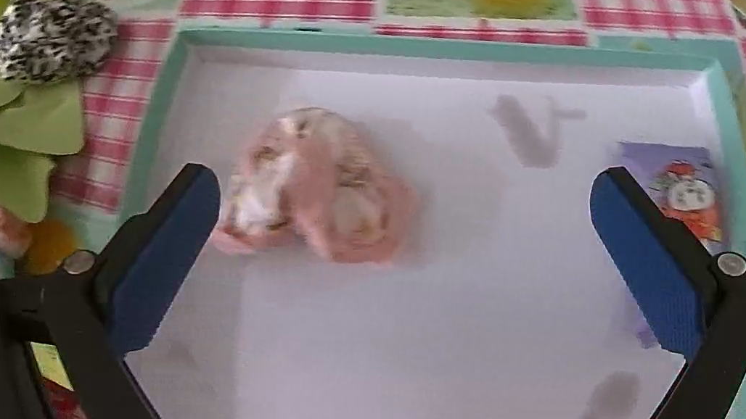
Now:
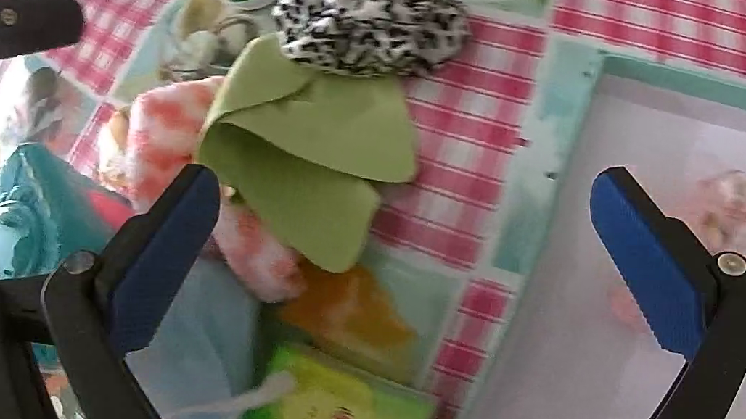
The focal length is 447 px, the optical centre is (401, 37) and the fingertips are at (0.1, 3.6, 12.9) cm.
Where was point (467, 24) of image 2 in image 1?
[113, 27]
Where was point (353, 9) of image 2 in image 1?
[25, 34]
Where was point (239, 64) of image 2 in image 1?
out of view
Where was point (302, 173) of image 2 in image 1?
[9, 157]
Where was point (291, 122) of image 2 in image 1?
[0, 121]
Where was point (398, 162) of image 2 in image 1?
[70, 140]
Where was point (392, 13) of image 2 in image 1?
[46, 32]
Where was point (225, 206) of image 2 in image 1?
out of view
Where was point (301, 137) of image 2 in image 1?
[4, 131]
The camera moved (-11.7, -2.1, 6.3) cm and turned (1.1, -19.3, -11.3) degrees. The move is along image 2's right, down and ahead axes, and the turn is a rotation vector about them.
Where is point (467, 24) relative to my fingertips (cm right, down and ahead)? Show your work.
Match in image 1: (113, 27)
Lens distortion: too large to triangulate
Depth ≈ 21.0 cm
Right of the camera = (x − centre x) × depth / focal length = (467 − 401) × 21.0 / 447 = 3.1 cm
Down from the camera = (y − centre y) × depth / focal length = (24 − 37) × 21.0 / 447 = -0.6 cm
Offset = (right, down, depth) − fingertips = (3.1, -0.6, 21.0) − (0.1, 3.6, 12.9) = (3.0, -4.2, 8.1) cm
Between the fingers? no
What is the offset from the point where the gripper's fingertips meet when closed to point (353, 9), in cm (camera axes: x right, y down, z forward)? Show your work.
Match in image 1: (25, 34)
Lens distortion: too large to triangulate
Depth ≈ 18.7 cm
Right of the camera = (x − centre x) × depth / focal length = (353 − 401) × 18.7 / 447 = -2.0 cm
Down from the camera = (y − centre y) × depth / focal length = (9 − 37) × 18.7 / 447 = -1.2 cm
Offset = (right, down, depth) − fingertips = (-2.0, -1.2, 18.7) − (0.1, 3.6, 12.9) = (-2.1, -4.8, 5.8) cm
Between the fingers? no
